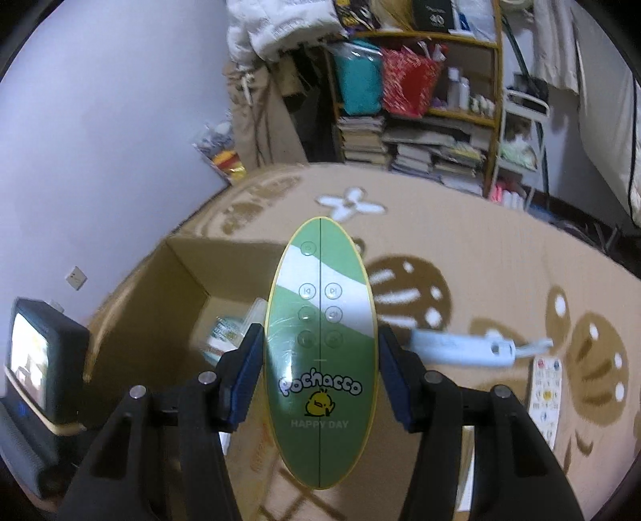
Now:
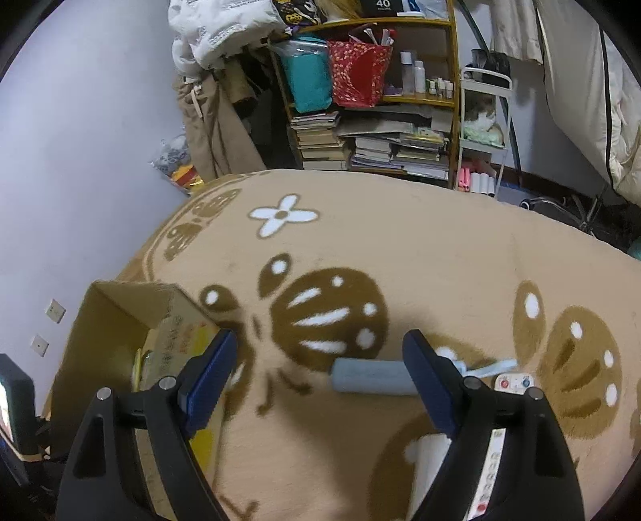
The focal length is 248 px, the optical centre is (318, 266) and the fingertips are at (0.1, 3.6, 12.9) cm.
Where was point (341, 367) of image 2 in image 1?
[418, 338]
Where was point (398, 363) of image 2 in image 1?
[464, 337]
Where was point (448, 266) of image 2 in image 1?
[497, 265]
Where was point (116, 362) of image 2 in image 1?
[170, 328]
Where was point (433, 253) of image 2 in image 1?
[484, 253]
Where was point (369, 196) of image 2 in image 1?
[428, 198]
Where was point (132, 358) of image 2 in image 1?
[189, 325]
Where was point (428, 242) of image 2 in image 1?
[480, 243]
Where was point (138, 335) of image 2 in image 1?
[196, 301]
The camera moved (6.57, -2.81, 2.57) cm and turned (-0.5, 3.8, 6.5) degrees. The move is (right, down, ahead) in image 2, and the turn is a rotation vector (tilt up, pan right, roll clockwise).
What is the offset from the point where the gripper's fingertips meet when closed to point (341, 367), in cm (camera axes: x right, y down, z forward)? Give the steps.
Match in image 1: (418, 338)
Lens distortion: too large to triangulate
Depth by eye ≈ 18.3 cm
Right of the camera ≈ 1.8 cm
Down from the camera ≈ 7.9 cm
Offset = (right, down, depth) - fingertips = (1.8, 7.9, 18.3) - (0.1, 3.6, 12.9) = (1.7, 4.3, 5.4) cm
Is that point where the fingertips would close? no
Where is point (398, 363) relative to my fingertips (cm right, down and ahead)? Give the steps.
Match in image 1: (464, 337)
Lens distortion: too large to triangulate
Depth by eye ≈ 17.7 cm
Right of the camera ≈ 6.3 cm
Down from the camera ≈ 7.6 cm
Offset = (right, down, depth) - fingertips = (6.3, 7.6, 17.7) - (0.1, 3.6, 12.9) = (6.2, 4.0, 4.8) cm
Is that point where the fingertips would close? no
